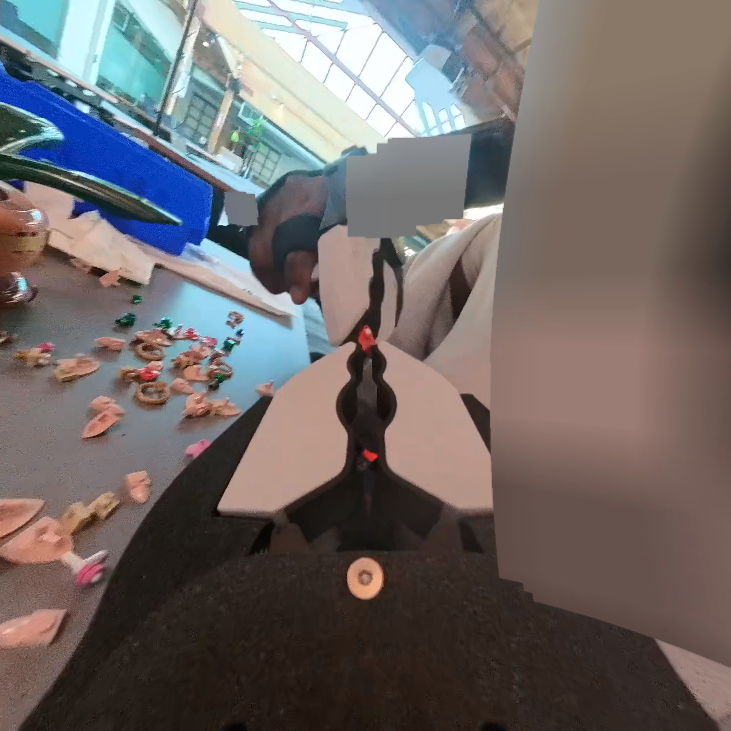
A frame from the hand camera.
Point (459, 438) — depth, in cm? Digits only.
8.0
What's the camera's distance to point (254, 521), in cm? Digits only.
6.2
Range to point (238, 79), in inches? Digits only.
186.8
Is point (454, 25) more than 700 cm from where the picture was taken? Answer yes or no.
no
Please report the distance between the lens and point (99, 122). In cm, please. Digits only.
45.6
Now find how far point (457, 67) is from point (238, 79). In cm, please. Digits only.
371.3
